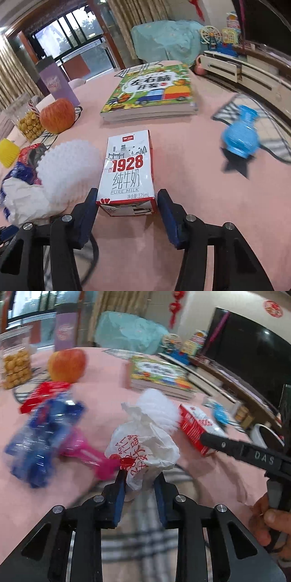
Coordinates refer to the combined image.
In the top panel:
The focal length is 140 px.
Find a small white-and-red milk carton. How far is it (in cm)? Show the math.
Location: (128, 172)
Endpoints: (101, 175), (152, 171)
Size in the image = √((152 - 101)² + (175 - 171)²) = 51 px
Real size ≈ 4.0 cm
Distance from the camera = focal length · real size / size in the image = 140 · 4.0 / 51 = 11.0 cm
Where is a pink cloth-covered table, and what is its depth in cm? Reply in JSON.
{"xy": [203, 203], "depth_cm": 10.2}
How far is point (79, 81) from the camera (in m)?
1.67
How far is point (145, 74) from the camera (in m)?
0.28
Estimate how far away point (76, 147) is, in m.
0.14
